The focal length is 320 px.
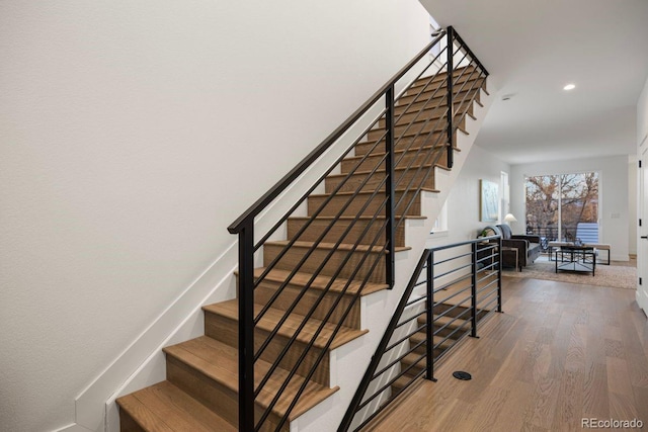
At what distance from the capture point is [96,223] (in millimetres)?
1637

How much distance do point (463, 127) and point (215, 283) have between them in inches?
94.8

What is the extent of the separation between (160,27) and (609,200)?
11.2 meters

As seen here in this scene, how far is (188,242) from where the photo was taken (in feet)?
6.60

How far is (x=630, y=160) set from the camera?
29.3 ft

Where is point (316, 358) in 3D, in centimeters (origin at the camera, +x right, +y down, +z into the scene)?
(-4, 66, 147)

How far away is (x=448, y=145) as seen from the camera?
96.6 inches

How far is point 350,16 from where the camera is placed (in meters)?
3.23

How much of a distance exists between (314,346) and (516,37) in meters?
3.14

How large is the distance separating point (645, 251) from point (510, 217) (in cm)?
481

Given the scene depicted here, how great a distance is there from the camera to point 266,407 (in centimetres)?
129

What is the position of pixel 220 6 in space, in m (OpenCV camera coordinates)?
(-0.70, -1.41, 2.13)

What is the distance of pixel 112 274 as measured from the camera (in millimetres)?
1696

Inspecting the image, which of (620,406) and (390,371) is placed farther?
(390,371)

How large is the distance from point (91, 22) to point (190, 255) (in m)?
1.34

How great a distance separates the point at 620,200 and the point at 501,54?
27.5 ft

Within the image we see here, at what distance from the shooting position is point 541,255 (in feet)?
32.3

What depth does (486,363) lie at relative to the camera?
254 cm

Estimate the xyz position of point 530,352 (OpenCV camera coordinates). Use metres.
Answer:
(1.77, 1.17, 2.73)

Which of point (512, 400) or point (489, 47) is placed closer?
point (512, 400)

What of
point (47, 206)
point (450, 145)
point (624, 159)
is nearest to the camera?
point (47, 206)

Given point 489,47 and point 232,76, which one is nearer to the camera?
point 232,76

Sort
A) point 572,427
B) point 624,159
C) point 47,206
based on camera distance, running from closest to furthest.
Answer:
point 47,206 < point 572,427 < point 624,159
